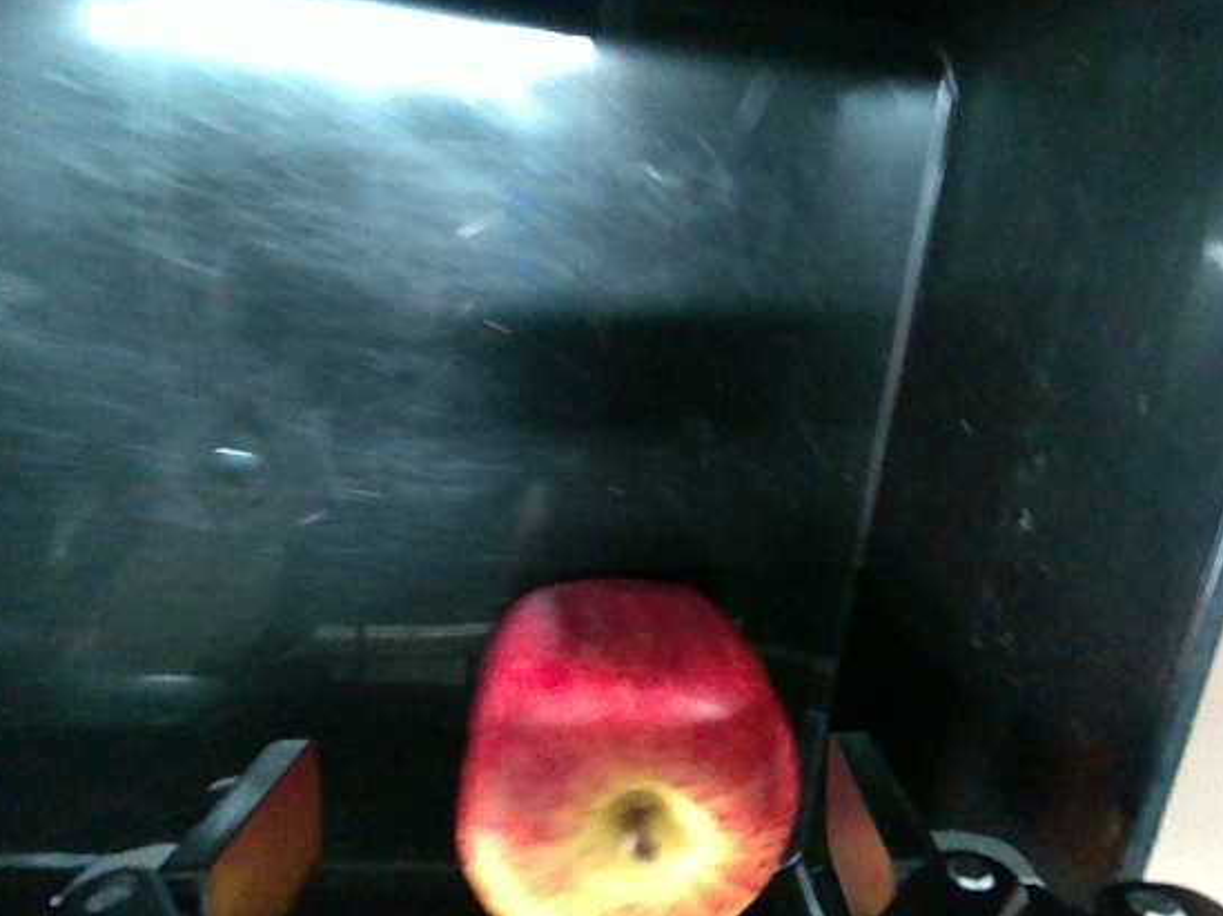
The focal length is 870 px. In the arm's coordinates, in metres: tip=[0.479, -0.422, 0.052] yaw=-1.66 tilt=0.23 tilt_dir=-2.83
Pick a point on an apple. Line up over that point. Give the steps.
Apple: pixel (627, 765)
Where the gripper would land: (578, 755)
Offset right in the picture: about 0.008 m
Offset up in the picture: about 0.004 m
Picture right, in the arm's axes = (cos(yaw), sin(yaw)) = (cos(-1.66), sin(-1.66)) = (-0.089, -0.996)
Picture up, in the arm's axes = (-sin(yaw), cos(yaw)) = (0.996, -0.089)
Move = offset right * picture right + offset up * picture up = 0.008 * (-0.089, -0.996) + 0.004 * (0.996, -0.089) = (0.003, -0.008) m
Goal = tip + move = (0.479, -0.422) + (0.003, -0.008) = (0.482, -0.430) m
Length of the move = sqrt(0.003^2 + (-0.008)^2) = 0.009 m
Lined up before the move (within 0.02 m)? 0.009 < 0.02, so yes
